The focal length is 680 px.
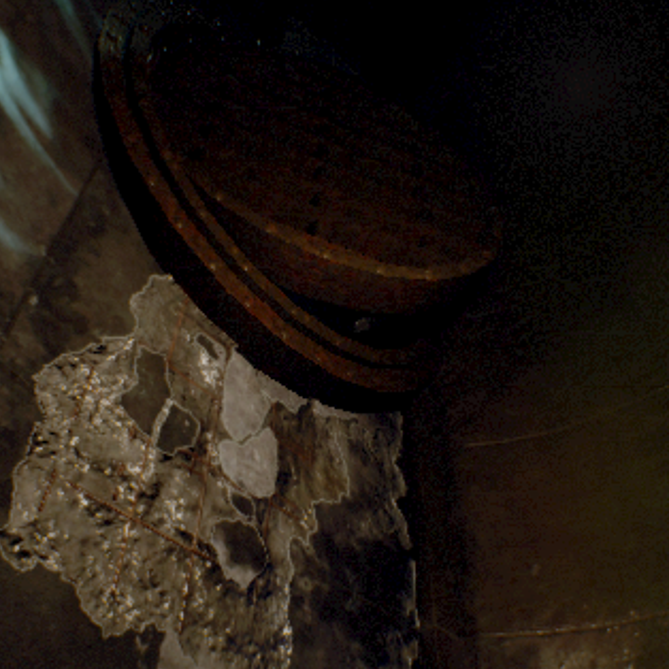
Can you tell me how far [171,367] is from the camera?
307cm

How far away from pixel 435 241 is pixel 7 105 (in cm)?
256

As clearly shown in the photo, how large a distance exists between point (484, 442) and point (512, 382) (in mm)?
537

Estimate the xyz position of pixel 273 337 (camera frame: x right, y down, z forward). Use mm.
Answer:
(-321, 22, 3466)

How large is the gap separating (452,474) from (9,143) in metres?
3.11

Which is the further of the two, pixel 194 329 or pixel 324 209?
pixel 324 209

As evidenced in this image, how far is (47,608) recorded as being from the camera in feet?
6.69

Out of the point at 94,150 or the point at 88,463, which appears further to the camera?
the point at 94,150

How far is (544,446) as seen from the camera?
170 inches

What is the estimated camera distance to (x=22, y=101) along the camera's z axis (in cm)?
286

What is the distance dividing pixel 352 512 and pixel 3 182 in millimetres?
2311

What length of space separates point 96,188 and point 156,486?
4.83 ft

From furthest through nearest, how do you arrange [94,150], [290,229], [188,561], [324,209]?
[324,209] > [290,229] > [94,150] > [188,561]

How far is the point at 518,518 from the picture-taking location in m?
4.01

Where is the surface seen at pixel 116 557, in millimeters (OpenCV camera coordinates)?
(-778, 790, 2333)

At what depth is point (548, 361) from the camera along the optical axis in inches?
188

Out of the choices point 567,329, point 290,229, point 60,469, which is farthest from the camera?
point 567,329

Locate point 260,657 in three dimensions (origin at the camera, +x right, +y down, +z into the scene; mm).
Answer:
(-298, 1282, 2632)

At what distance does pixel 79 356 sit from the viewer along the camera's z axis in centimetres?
264

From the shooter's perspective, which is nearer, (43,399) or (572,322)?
(43,399)

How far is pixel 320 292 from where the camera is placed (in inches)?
143

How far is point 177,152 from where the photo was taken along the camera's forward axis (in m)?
3.60

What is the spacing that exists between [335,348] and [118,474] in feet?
5.13
